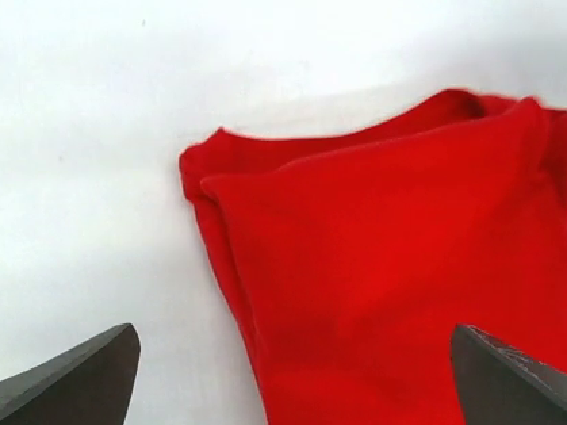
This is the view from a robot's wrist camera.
Along the gripper's pointing direction, how far is the fingertip plane from the red cloth at (356, 244)?
A. 19 centimeters
B. 11 centimeters
B. 11 centimeters
left or right for the red cloth at (356, 244)
A. right
B. left
A. right
